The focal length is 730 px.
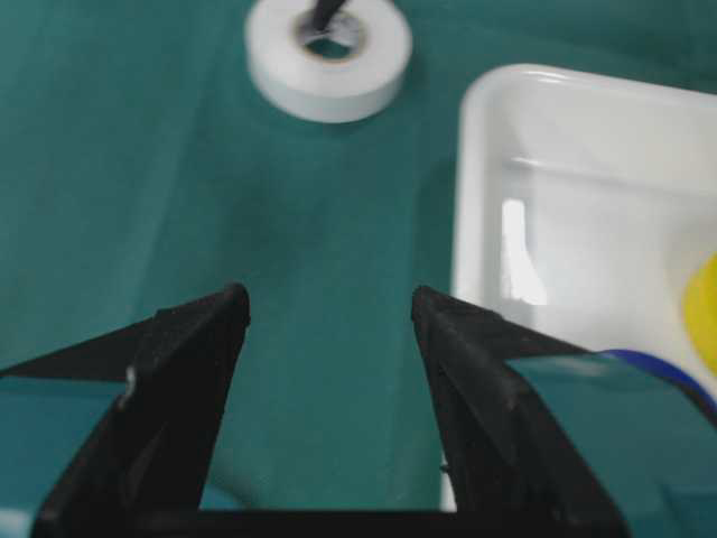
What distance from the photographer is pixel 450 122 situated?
35.1cm

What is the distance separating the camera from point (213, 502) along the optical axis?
0.792 ft

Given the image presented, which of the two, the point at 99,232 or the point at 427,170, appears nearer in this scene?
the point at 99,232

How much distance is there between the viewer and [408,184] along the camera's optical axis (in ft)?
1.088

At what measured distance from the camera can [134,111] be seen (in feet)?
1.104

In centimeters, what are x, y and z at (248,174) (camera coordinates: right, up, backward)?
(-4.7, 4.7, -32.6)

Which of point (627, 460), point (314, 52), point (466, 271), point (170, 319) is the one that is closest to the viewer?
point (627, 460)

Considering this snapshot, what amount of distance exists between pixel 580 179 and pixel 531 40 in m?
0.091

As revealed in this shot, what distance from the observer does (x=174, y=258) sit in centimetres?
30.3

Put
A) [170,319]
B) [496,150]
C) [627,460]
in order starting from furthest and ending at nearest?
[496,150] → [170,319] → [627,460]

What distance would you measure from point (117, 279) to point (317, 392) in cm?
9.4

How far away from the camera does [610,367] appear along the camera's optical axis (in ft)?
0.296

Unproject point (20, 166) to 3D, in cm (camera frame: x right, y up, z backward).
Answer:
(-14.5, 4.9, -31.7)

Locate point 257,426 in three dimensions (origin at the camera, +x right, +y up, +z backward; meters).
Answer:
(-0.036, -0.055, -0.273)

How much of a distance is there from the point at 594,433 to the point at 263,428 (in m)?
0.208

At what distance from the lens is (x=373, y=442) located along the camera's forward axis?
0.900ft

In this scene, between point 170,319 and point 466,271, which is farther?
point 466,271

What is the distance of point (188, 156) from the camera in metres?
0.327

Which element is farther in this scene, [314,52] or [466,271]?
[314,52]

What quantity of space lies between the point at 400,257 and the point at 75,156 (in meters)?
0.150

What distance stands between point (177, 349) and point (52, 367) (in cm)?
1.8

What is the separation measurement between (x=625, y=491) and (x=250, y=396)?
0.221 m

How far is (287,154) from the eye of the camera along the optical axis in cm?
33.3
